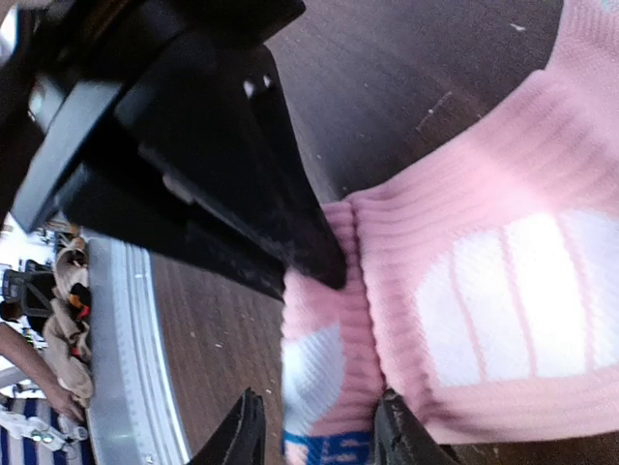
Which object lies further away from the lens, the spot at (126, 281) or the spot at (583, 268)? the spot at (126, 281)
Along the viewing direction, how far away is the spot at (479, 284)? approx. 2.9 inches
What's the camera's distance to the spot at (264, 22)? approx. 3.1 inches
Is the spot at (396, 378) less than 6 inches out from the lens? yes
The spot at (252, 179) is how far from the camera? approx. 2.5 inches
